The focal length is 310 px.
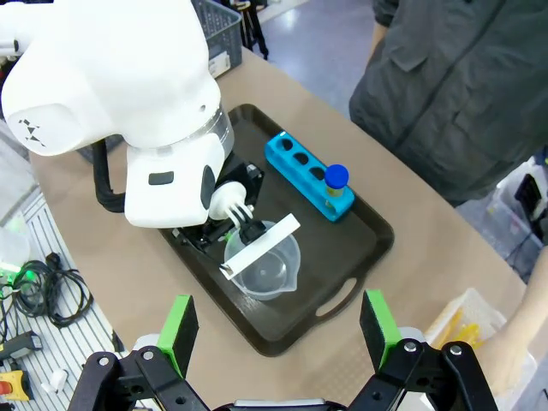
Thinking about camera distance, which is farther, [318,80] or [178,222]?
[318,80]

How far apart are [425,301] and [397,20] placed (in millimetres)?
476

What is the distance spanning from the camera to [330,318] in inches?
16.88

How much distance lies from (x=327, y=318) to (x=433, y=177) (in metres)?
0.35

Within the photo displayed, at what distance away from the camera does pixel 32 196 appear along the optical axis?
1.60 m

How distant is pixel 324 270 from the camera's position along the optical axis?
48.7 centimetres

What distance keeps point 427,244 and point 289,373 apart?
0.32 m

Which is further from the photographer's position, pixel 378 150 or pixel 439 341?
pixel 378 150

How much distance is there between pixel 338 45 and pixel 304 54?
0.27 metres

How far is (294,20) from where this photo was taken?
2.09m

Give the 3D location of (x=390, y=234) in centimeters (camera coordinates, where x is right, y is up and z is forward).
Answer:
(18.7, -3.7, 47.6)

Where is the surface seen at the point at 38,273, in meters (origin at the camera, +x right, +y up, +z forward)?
(-0.607, -0.161, 0.624)

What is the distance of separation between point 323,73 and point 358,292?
174.5 cm

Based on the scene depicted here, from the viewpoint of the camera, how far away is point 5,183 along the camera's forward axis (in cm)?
139.2

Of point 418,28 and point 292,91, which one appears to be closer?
point 418,28

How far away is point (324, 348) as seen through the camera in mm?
445

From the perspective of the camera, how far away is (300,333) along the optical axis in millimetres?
437

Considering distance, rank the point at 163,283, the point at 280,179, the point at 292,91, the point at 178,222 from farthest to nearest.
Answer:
the point at 292,91 > the point at 280,179 > the point at 163,283 > the point at 178,222

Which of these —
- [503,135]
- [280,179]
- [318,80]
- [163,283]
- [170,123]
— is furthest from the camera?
[318,80]

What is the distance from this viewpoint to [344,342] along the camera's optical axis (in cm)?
44.6

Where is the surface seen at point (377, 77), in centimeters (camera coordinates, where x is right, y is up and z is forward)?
(19.0, 24.7, 51.8)

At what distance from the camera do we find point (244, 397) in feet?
1.39

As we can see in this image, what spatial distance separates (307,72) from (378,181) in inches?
61.34
